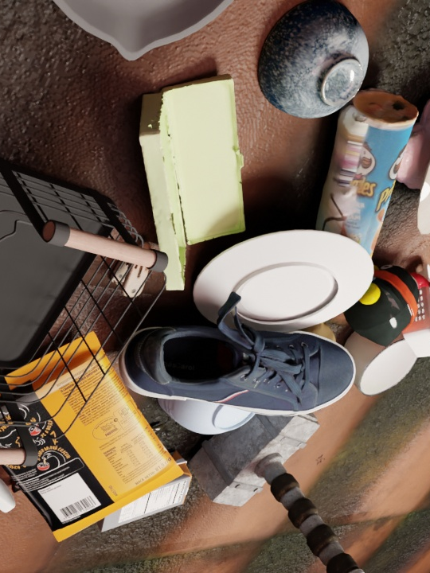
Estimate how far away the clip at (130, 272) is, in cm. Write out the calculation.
Opposite edges: (150, 242), (127, 296)
Physical size across the line of sight ~ 5.9 cm
Size in the image = sqrt((150 - 127)**2 + (296 - 242)**2) = 59 px
Focal length ~ 730 px
Depth = focal length * physical size / size in the image = 730 * 5.9 / 59 = 73.0 cm
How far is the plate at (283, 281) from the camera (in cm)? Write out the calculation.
Opposite edges: (194, 281), (372, 281)
Physical size across the line of sight ~ 20.3 cm
Size in the image = 372 - 194 = 178 px
Depth = focal length * physical size / size in the image = 730 * 20.3 / 178 = 83.3 cm
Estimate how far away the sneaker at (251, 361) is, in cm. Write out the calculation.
Opposite edges: (127, 341), (354, 376)
Physical size across the line of sight ~ 25.9 cm
Size in the image = sqrt((354 - 127)**2 + (376 - 341)**2) = 230 px
Depth = focal length * physical size / size in the image = 730 * 25.9 / 230 = 82.2 cm
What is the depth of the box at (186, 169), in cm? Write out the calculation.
Opposite edges: (159, 91), (183, 289)
Physical size across the line of sight ~ 18.9 cm
Size in the image = sqrt((183 - 159)**2 + (289 - 91)**2) = 199 px
Depth = focal length * physical size / size in the image = 730 * 18.9 / 199 = 69.3 cm
